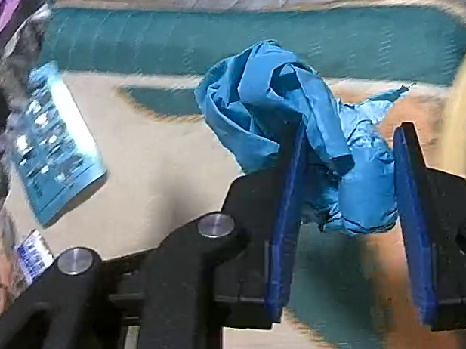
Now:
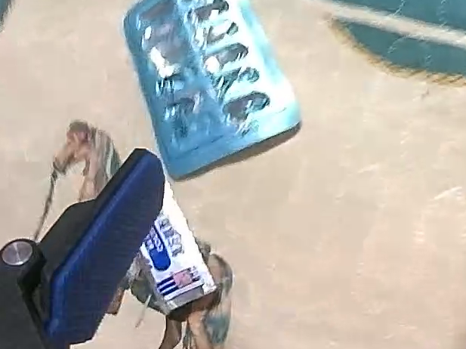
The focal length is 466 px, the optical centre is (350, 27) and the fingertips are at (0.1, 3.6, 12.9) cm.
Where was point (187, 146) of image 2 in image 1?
[44, 202]
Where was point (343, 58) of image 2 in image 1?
[128, 117]
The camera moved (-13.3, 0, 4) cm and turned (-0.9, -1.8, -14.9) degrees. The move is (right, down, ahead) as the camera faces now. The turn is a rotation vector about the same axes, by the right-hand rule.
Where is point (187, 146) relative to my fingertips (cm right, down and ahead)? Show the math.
Match in image 1: (44, 202)
Lens distortion: too large to triangulate
Estimated depth ~ 20.0 cm
Right of the camera ~ -7.5 cm
Down from the camera ~ 5.4 cm
Offset = (right, down, depth) - fingertips = (-7.5, 5.4, 20.0) - (0.1, 3.6, 12.9) = (-7.6, 1.8, 7.1) cm
If I closed now, would that point be between the fingertips? no
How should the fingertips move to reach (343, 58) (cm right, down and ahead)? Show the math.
Match in image 1: (128, 117)
Lens distortion: too large to triangulate
Estimated depth ~ 22.2 cm
Right of the camera = (x - centre x) * depth / focal length = (343 - 350) * 22.2 / 466 = -0.3 cm
Down from the camera = (y - centre y) * depth / focal length = (58 - 27) * 22.2 / 466 = 1.5 cm
Offset = (right, down, depth) - fingertips = (-0.3, 1.5, 22.2) - (0.1, 3.6, 12.9) = (-0.4, -2.1, 9.3) cm
If I closed now, would that point be between the fingertips? no
